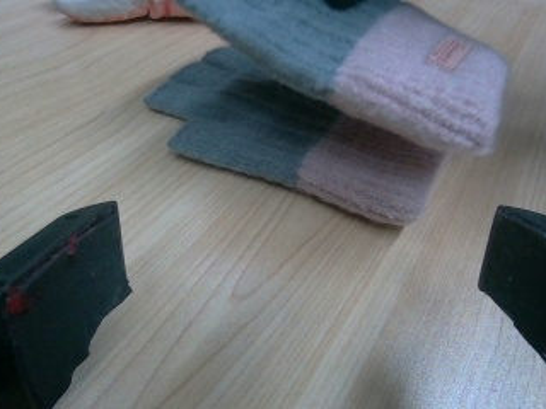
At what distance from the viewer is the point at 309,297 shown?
132 millimetres

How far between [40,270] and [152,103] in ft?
0.517

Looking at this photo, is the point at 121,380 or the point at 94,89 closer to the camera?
the point at 121,380

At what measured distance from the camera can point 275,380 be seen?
112 mm

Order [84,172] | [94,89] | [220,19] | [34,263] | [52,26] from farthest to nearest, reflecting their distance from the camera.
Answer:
[52,26], [94,89], [84,172], [220,19], [34,263]

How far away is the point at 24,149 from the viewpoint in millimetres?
181

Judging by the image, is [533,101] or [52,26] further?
[52,26]

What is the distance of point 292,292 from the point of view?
13.3cm

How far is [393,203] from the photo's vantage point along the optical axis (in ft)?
0.488

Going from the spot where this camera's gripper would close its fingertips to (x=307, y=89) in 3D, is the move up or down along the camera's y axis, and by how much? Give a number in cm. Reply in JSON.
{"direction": "up", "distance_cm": 4.8}

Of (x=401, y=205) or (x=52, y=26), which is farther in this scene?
(x=52, y=26)

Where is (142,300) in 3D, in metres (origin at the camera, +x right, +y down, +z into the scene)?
(-0.046, 0.034, 0.129)

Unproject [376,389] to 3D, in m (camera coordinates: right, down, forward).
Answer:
(0.031, 0.056, 0.112)

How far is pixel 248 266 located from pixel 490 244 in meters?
0.081

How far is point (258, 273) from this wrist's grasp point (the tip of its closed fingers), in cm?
3.3

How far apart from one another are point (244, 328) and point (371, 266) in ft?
0.175

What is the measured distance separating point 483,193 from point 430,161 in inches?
1.23

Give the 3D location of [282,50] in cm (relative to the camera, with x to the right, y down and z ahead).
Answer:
(0.3, -5.5, 13.1)

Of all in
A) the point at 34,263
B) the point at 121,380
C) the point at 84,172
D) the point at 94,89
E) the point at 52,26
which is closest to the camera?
the point at 34,263

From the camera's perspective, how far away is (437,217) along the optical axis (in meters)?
0.160

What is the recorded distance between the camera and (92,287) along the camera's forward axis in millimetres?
78

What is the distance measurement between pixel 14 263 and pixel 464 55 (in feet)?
0.493

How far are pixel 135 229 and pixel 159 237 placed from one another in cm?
1.1

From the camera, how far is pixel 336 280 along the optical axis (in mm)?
137

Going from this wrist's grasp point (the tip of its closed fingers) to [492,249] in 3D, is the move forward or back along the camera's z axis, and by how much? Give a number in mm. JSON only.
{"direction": "back", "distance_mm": 27}

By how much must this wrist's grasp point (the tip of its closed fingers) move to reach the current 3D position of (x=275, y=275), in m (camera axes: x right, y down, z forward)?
(-0.007, 0.019, 0.024)

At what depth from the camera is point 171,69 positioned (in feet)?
0.784
